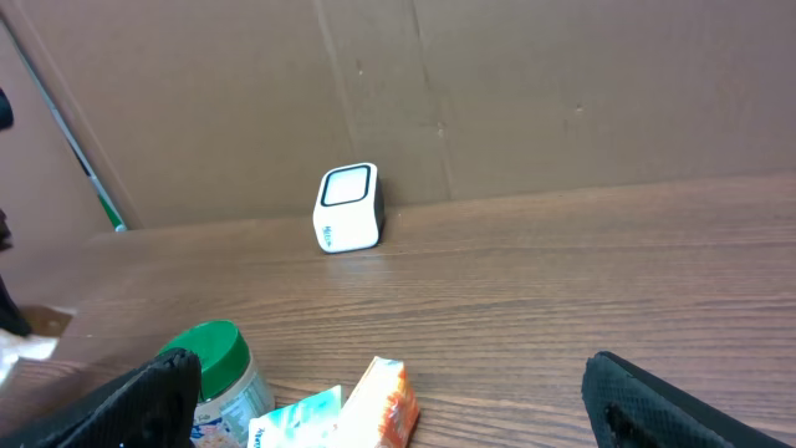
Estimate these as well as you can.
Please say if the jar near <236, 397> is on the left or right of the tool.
left

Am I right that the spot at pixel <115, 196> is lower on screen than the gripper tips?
no

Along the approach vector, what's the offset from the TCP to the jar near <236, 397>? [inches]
5.2

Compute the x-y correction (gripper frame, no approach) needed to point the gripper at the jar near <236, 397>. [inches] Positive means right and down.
[-4.4, 6.2]

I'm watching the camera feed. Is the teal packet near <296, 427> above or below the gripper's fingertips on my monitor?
below

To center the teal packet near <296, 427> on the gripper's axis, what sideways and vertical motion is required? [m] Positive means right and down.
[-0.069, 0.175]

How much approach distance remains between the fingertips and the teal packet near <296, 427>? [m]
0.123

